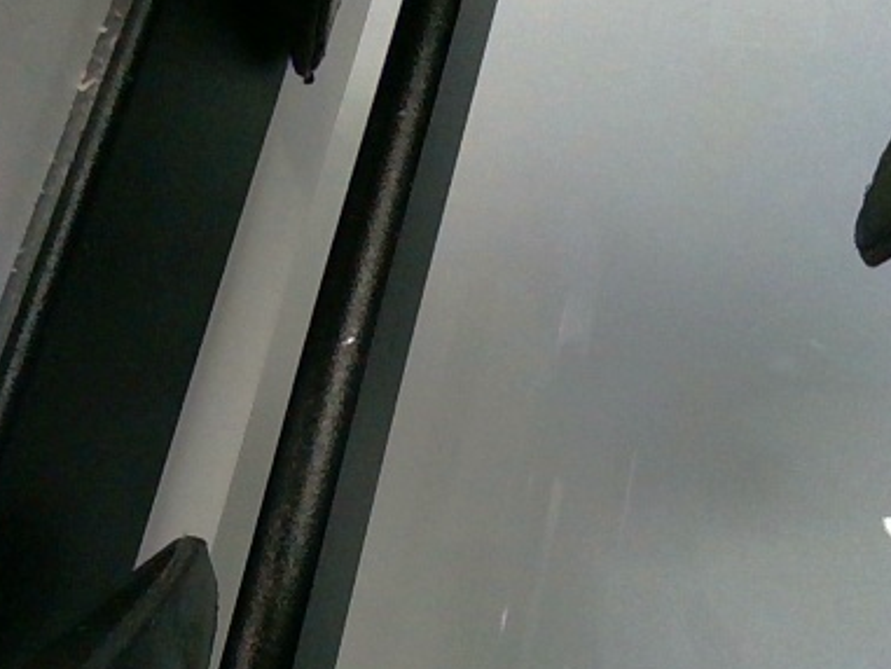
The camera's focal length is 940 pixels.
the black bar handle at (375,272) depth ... 4 inches.
